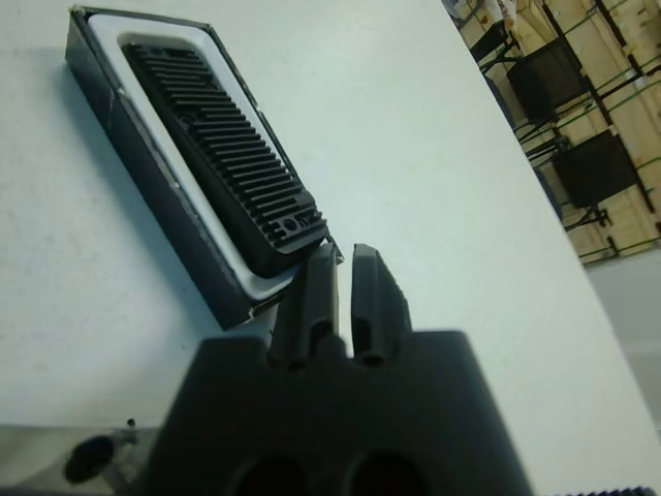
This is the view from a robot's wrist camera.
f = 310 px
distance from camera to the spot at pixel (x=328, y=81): 20.1 cm
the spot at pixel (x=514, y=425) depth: 21.1 cm
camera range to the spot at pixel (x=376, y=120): 22.5 cm
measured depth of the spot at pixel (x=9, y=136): 8.3 cm
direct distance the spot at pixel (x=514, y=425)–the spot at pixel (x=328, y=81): 26.5 cm
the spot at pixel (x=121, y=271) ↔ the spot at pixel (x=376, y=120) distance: 19.5 cm
